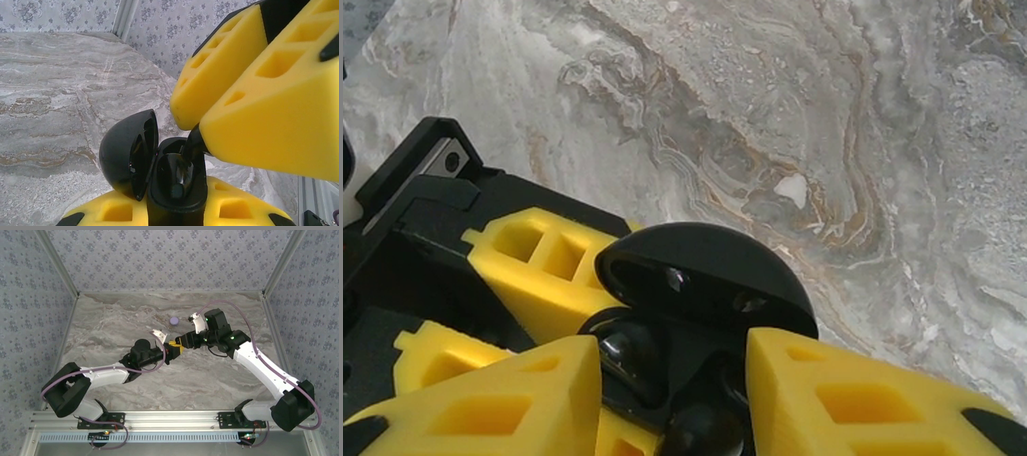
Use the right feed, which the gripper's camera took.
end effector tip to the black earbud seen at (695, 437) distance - 0.015 m
